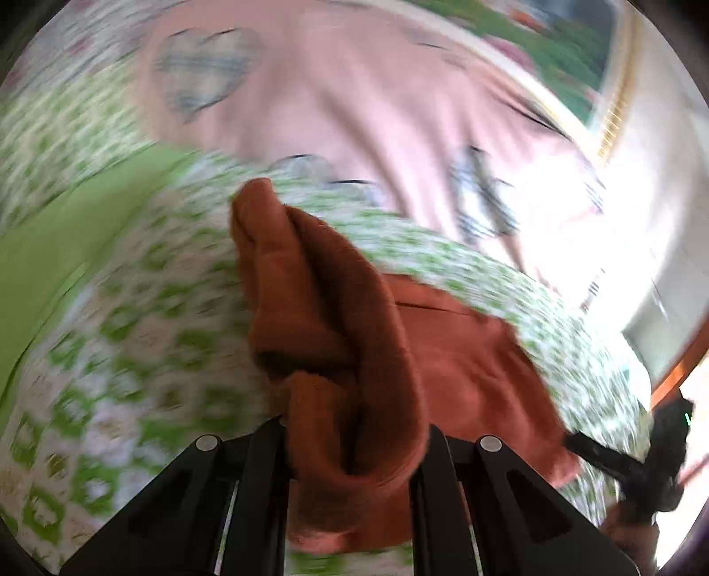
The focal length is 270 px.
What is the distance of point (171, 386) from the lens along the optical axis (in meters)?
0.18

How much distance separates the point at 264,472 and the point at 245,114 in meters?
0.51

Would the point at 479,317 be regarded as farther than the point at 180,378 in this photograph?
Yes

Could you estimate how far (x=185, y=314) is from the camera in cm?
23.4

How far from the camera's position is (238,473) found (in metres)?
0.06

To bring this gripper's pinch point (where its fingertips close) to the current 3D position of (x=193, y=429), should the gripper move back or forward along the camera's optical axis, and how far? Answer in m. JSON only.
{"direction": "forward", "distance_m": 0.035}

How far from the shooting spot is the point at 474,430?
252 millimetres

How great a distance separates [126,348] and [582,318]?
3.196ft

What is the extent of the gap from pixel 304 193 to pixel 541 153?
0.54 metres

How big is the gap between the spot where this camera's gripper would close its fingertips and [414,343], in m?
0.20

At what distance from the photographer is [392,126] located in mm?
387

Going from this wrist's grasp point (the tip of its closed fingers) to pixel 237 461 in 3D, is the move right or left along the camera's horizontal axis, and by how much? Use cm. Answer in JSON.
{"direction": "left", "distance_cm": 3.2}

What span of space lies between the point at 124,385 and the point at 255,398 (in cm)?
11.8

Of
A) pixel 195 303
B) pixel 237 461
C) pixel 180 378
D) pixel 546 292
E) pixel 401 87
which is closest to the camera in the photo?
pixel 237 461

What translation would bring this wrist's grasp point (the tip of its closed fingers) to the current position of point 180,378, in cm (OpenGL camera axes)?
(-14.0, -3.2, -6.0)

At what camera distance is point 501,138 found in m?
0.42

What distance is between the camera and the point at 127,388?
0.16 metres

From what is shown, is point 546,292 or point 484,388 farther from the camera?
point 546,292

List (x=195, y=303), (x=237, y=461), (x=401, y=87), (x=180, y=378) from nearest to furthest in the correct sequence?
(x=237, y=461) < (x=180, y=378) < (x=195, y=303) < (x=401, y=87)

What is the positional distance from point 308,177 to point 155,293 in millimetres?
335

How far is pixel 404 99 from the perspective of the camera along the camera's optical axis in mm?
350

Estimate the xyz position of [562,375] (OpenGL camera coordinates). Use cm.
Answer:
(37.9, -13.6, -36.3)

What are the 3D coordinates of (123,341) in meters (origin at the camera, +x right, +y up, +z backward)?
(-0.205, -0.040, -0.185)

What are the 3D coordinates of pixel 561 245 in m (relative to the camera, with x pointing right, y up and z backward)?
(0.557, 0.139, -0.549)

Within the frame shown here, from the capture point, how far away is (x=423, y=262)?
0.44 m

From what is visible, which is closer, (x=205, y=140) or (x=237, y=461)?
(x=237, y=461)

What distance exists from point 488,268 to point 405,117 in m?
0.34
